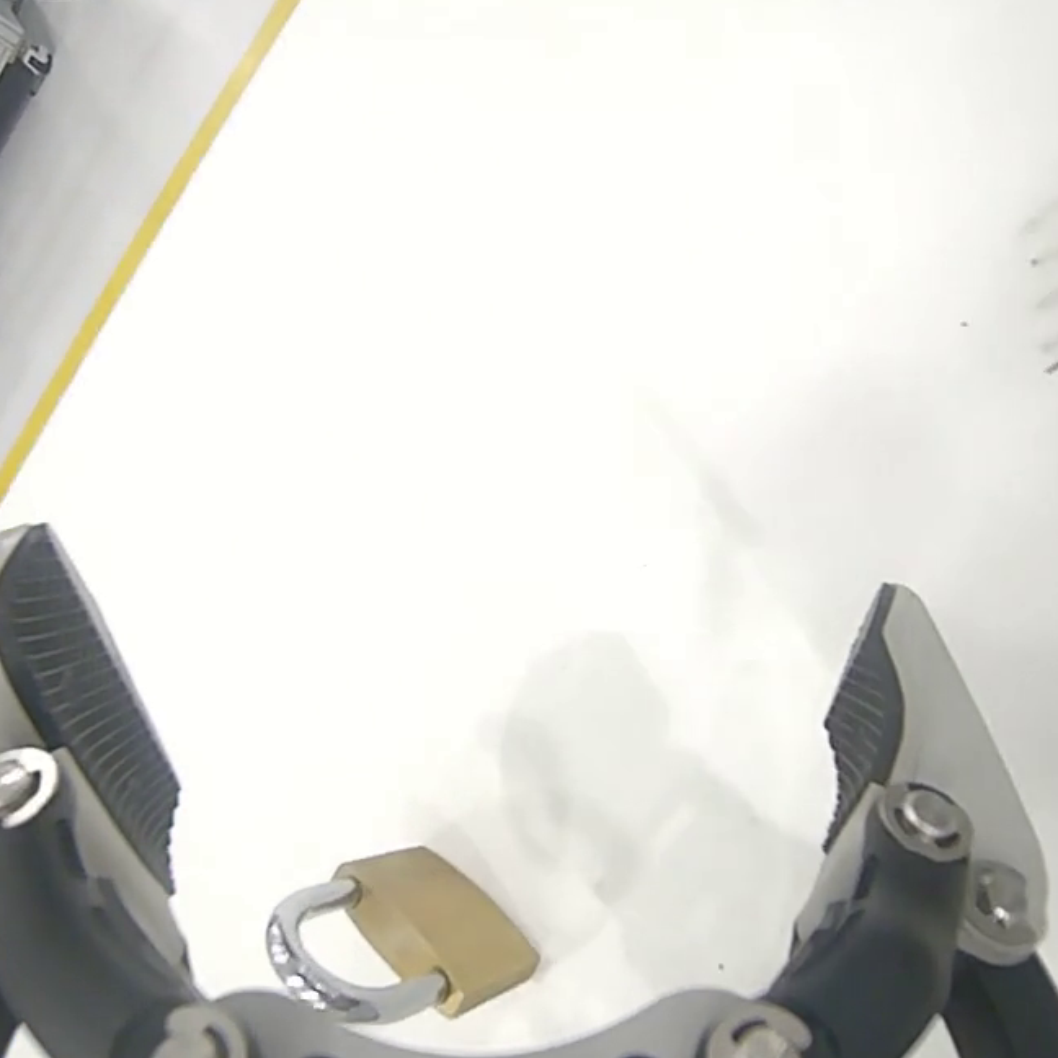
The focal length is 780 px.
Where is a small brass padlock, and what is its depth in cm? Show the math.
Position in the image: (453, 952)
Edges: (352, 862), (431, 1006)
Size in the image = √((431 − 352)² + (1006 − 862)²) = 164 px
True size ≈ 3.9 cm
Distance from the camera = focal length × true size ÷ size in the image = 780 × 3.9 ÷ 164 = 18.5 cm
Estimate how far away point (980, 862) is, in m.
0.081
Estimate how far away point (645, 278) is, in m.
0.203
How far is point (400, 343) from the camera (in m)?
0.250
